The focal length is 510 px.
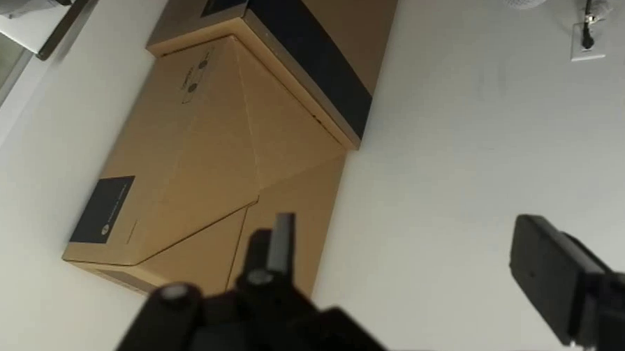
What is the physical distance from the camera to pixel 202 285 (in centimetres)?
105.9

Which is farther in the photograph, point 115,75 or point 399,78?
point 399,78

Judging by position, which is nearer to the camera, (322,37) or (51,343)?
(51,343)

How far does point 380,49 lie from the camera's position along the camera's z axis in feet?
5.32

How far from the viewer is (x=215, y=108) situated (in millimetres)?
1131

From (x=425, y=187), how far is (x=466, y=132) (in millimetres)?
179

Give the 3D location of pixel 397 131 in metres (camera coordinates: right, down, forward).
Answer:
(0.242, -0.125, 1.460)

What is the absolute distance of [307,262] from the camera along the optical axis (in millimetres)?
1330

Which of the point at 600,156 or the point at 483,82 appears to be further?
the point at 483,82

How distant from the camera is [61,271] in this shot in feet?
3.74

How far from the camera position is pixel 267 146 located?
124.3 centimetres

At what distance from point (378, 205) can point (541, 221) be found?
120.8cm

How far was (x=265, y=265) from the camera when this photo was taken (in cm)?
13.1

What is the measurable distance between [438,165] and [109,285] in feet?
2.82

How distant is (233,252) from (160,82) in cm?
47.8

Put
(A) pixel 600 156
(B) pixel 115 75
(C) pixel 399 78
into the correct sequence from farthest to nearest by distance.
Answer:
1. (C) pixel 399 78
2. (B) pixel 115 75
3. (A) pixel 600 156

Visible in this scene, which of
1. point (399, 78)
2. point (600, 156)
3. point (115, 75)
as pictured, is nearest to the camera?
point (600, 156)

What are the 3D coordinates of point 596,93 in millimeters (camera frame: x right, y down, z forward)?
(646, -186, 1171)

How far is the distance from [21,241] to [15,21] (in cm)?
46.5

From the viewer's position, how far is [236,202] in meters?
1.16

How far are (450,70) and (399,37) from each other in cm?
27.4

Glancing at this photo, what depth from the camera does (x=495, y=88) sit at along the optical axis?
134.0 cm

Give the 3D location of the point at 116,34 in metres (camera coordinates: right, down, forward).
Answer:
(-0.502, -0.362, 1.323)
